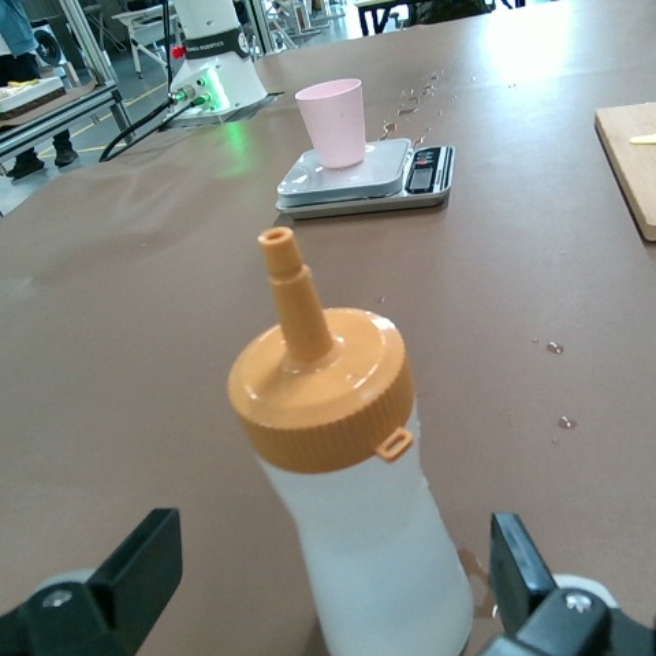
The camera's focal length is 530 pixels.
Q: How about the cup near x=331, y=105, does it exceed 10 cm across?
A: No
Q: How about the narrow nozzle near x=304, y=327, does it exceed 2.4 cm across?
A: No
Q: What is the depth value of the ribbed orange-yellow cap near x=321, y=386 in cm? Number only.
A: 13.9
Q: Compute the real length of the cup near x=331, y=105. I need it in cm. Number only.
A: 9.7
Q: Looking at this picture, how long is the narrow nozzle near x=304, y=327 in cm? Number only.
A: 3.7
